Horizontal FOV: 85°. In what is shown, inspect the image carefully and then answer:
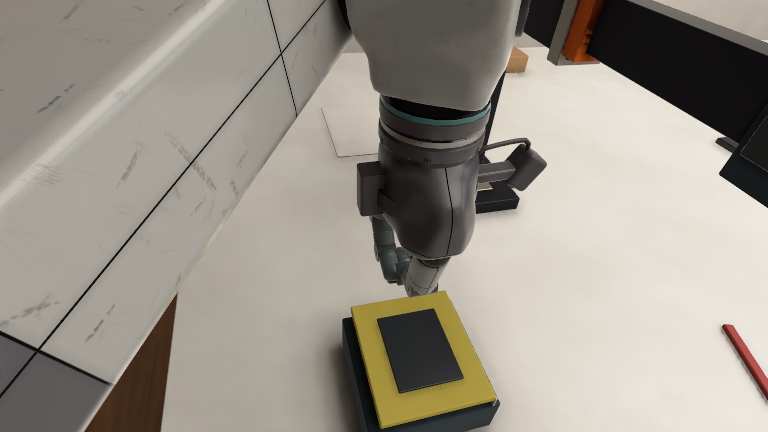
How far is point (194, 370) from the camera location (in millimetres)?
492

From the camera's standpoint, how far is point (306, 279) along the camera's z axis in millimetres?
607

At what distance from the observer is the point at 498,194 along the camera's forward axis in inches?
29.62

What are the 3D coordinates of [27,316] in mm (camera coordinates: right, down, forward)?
(-73, 20, 85)

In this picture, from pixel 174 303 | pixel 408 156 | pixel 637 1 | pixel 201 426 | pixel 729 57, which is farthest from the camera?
pixel 174 303

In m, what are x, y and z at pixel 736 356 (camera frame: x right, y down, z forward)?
(0.465, 0.185, 0.554)

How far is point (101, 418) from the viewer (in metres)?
1.164

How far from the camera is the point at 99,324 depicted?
10.3cm

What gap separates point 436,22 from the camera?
166 mm

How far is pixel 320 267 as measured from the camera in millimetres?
626

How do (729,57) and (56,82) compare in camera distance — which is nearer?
(56,82)

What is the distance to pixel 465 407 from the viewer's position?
0.414m

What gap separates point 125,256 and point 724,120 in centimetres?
36.9

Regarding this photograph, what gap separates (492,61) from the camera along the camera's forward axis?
17.5 cm

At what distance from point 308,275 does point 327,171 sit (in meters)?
0.267

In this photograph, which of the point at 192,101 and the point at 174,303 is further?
the point at 174,303

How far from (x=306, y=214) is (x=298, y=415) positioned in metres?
0.340

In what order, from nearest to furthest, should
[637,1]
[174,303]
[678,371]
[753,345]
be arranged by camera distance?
[637,1] < [678,371] < [753,345] < [174,303]

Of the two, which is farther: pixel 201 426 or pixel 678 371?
pixel 678 371

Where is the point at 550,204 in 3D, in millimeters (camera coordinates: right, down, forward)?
(310, -21, 781)

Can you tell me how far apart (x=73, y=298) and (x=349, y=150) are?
31.19 inches

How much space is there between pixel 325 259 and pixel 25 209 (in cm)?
56.4
